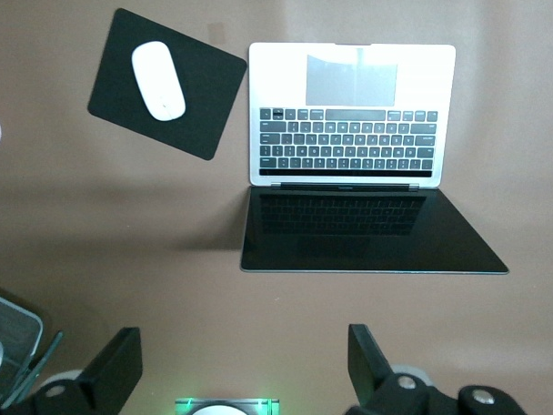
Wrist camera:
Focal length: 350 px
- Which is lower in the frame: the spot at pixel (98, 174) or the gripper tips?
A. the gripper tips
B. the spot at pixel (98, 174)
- A. the gripper tips
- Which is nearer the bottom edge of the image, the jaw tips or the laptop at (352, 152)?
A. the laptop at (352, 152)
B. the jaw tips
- B. the jaw tips
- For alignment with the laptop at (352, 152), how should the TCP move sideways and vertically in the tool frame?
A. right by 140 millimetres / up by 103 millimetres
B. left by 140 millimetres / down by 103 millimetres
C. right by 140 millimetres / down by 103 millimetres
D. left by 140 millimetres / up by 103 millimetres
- A. right by 140 millimetres / up by 103 millimetres
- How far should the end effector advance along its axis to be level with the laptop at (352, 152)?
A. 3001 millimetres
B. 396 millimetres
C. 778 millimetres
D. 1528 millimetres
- B. 396 millimetres
